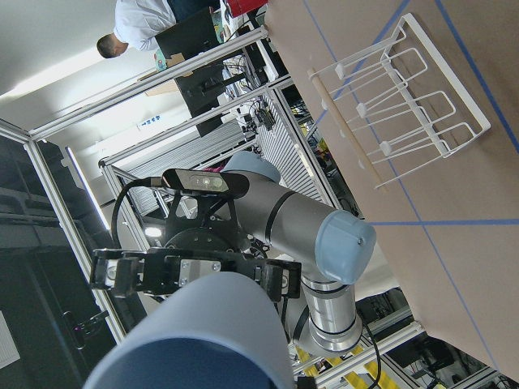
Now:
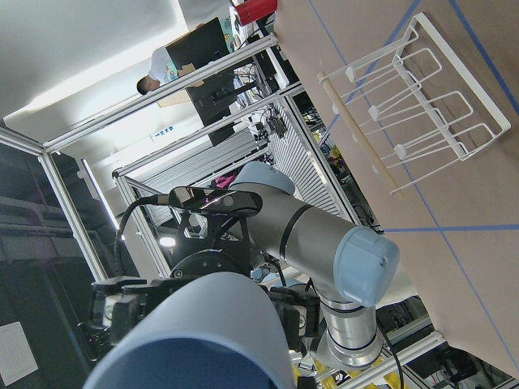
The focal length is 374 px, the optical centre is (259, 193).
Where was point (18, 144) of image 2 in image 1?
[3, 131]
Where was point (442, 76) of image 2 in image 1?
[427, 76]
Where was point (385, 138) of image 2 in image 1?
[372, 134]
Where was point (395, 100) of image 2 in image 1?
[382, 97]
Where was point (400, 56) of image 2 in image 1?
[388, 54]
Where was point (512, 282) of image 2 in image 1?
[488, 275]
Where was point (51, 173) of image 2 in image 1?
[37, 160]
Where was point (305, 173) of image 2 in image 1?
[292, 165]
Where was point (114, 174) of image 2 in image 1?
[101, 163]
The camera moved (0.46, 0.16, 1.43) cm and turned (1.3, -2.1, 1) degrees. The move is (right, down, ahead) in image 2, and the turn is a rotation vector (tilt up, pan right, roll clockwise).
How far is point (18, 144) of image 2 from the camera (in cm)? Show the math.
Same point in image 1: (3, 131)
Lens distortion: small
Corrected for the turn = (3, 131) rotated by (-1.3, 2.1, -1) degrees = (23, 145)
Shift in x = 23 - 18 = 5 px, too small to triangulate
Depth by eye ≈ 112.9 cm
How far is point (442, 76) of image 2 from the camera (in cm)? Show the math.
Same point in image 1: (427, 76)
Lens distortion: small
Corrected for the turn = (427, 76) rotated by (-1.3, 2.1, -1) degrees = (440, 80)
Shift in y = 80 - 76 = 4 px, too small to triangulate
Depth by eye ≈ 62.1 cm
